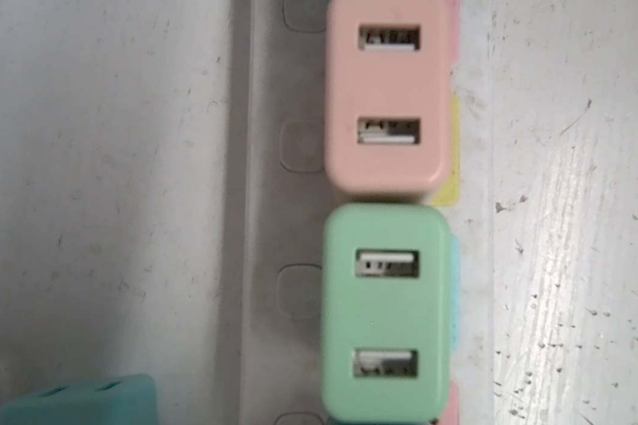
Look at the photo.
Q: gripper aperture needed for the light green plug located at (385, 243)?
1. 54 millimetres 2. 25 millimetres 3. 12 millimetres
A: 2
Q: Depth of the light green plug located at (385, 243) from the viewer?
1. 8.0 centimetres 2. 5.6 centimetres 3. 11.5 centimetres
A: 1
